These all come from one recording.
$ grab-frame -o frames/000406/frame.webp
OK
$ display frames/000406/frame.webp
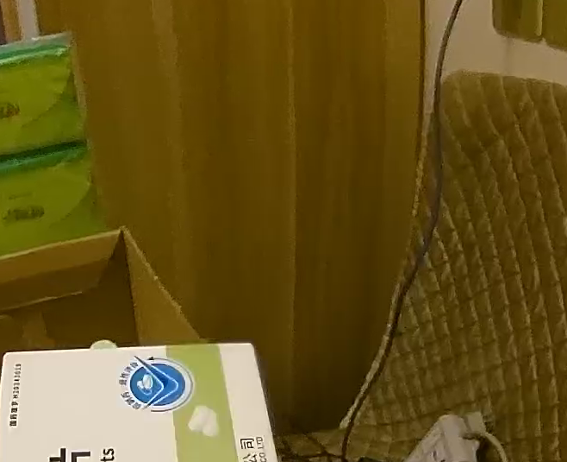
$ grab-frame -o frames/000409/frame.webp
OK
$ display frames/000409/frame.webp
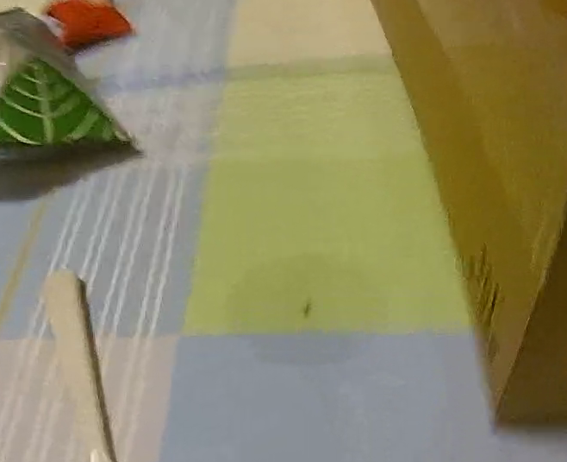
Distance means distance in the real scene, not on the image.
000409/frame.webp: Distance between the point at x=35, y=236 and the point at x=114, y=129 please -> Approx. 0.068 metres
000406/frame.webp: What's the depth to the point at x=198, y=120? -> Approx. 0.787 metres
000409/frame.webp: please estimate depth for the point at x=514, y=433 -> Approx. 0.180 metres
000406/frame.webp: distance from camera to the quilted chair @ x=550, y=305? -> Approx. 0.634 metres
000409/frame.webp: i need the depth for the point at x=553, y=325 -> Approx. 0.149 metres
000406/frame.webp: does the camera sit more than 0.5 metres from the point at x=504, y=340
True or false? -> True
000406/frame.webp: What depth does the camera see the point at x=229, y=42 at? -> Approx. 0.766 metres
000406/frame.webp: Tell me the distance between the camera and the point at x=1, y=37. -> Approx. 1.349 metres
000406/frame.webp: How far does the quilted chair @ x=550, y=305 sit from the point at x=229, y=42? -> Approx. 0.465 metres
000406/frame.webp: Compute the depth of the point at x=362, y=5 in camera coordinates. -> Approx. 0.822 metres
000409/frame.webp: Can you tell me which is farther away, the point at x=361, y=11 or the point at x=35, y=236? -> The point at x=361, y=11
